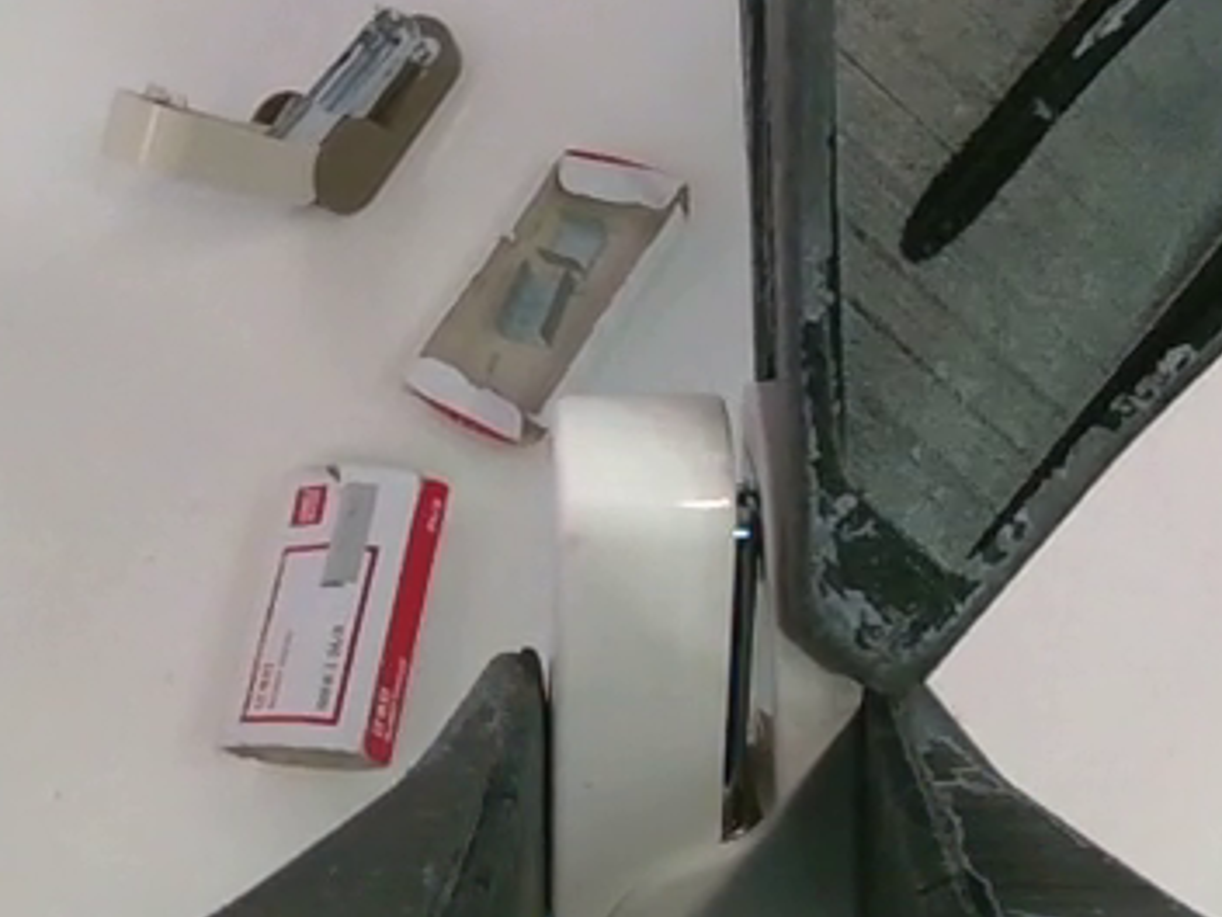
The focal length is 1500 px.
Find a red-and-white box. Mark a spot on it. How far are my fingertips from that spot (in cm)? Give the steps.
Where the fingertips would meet: pixel (716, 697), depth: about 14.9 cm
Red-and-white box: pixel (321, 699), depth: about 32.6 cm
Forward = object depth - fingertip depth = 32.6 - 14.9 = 17.7 cm
Right of the fingertips: about -8.9 cm
Down from the fingertips: about 2.1 cm
Total distance = sqrt(forward^2 + right^2 + down^2) = sqrt(17.7^2 + (-8.9)^2 + 2.1^2) = 19.9 cm
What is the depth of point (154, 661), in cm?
35.9
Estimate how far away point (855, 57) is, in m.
0.12
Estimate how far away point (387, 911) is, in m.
0.09
